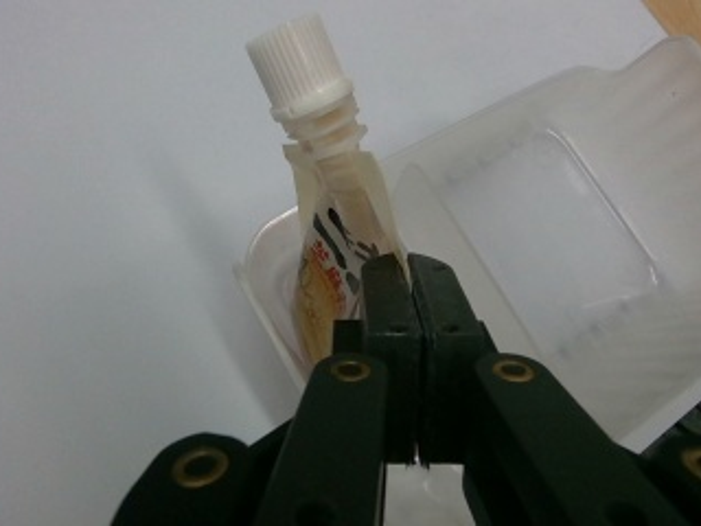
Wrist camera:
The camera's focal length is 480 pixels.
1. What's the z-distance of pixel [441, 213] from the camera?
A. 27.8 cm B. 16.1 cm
A
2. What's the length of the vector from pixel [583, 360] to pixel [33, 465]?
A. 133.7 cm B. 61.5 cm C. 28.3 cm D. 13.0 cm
C
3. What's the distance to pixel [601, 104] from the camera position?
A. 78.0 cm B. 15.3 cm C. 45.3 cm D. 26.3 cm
D
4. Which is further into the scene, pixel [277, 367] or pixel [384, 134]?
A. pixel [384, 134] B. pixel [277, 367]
A
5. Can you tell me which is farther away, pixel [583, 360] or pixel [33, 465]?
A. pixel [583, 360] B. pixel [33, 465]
A
